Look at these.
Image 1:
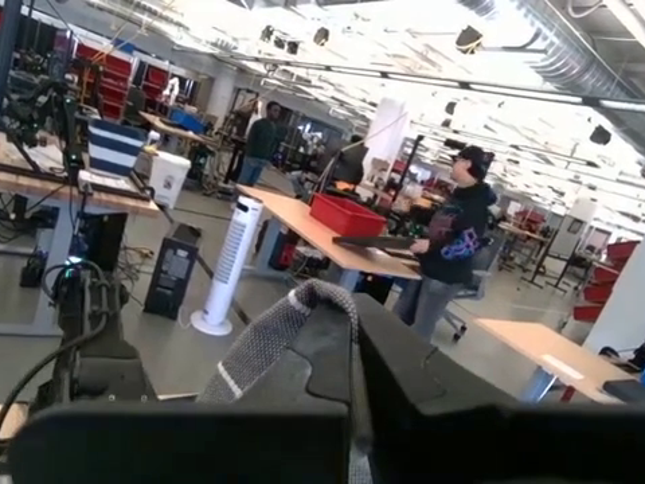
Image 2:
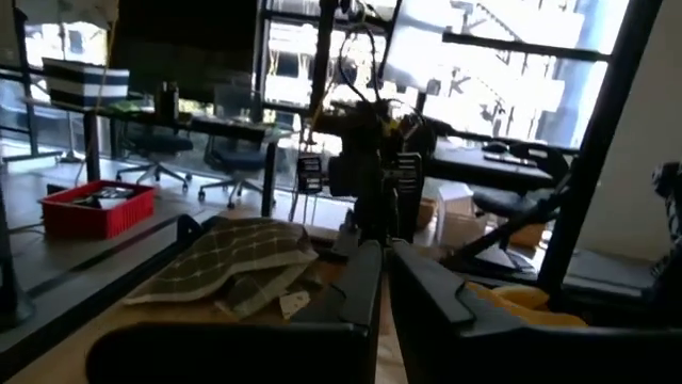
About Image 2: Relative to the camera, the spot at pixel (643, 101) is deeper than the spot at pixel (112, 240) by 0.37 meters.
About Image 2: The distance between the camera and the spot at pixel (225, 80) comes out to 2.86 meters.
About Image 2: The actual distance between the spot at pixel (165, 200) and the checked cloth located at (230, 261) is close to 2.84 meters.
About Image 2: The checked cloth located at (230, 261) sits 0.55 meters from the camera.
